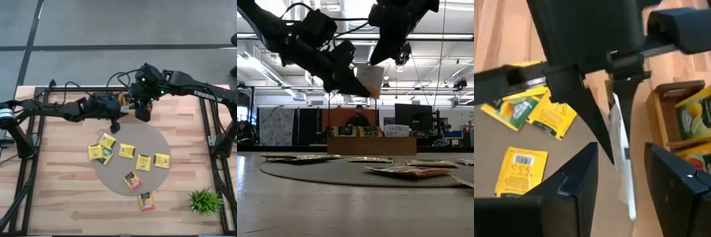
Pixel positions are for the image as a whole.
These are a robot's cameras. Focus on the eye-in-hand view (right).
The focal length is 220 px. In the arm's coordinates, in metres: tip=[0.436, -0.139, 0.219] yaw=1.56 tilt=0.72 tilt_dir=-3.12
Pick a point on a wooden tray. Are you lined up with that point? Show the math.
Wooden tray: pixel (660, 92)
Where the gripper would land if lowered straight down: (616, 183)
Offset right in the image ≈ 0.064 m
Offset up in the image ≈ 0.122 m
Image right, in the arm's axes = (cos(yaw), sin(yaw)) = (cos(1.56), sin(1.56)) = (0.011, 1.000)
Image up, in the arm's axes = (-sin(yaw), cos(yaw)) = (-1.000, 0.011)
Move = offset right × image right + offset up × image up = 0.064 × (0.011, 1.000) + 0.122 × (-1.000, 0.011) = (-0.121, 0.065) m
New position = tip + move = (0.436, -0.139) + (-0.121, 0.065) = (0.315, -0.074) m
Distance to move = √((-0.121)² + 0.065²) = 0.137 m
Lined up (within 0.02 m)? 0.137 ≥ 0.02, so no
